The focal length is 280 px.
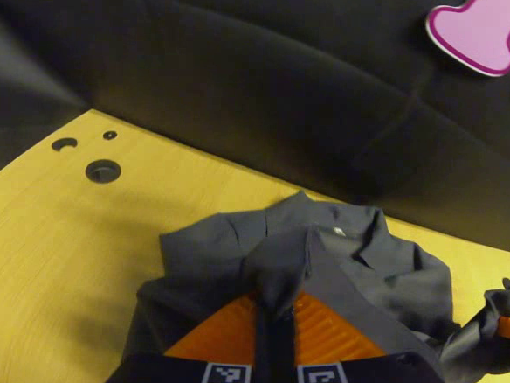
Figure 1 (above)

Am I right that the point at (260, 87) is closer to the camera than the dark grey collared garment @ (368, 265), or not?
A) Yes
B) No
A

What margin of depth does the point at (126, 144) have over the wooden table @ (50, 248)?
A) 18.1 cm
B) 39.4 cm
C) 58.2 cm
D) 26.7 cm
A

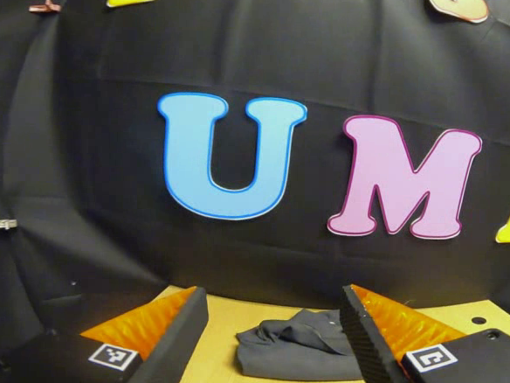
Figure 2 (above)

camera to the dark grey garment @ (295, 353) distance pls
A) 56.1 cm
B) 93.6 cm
A

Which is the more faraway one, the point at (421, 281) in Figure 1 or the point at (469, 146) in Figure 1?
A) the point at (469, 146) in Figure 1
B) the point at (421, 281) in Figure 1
B

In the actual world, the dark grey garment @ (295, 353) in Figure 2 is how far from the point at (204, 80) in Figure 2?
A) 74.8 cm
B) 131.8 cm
A

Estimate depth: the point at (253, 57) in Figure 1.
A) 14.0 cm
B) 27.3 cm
B

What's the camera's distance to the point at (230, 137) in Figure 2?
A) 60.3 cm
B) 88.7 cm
A

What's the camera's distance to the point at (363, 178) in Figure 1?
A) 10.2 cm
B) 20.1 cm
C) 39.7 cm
C

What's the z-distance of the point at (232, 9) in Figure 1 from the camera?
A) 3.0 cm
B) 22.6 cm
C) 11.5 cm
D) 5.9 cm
B

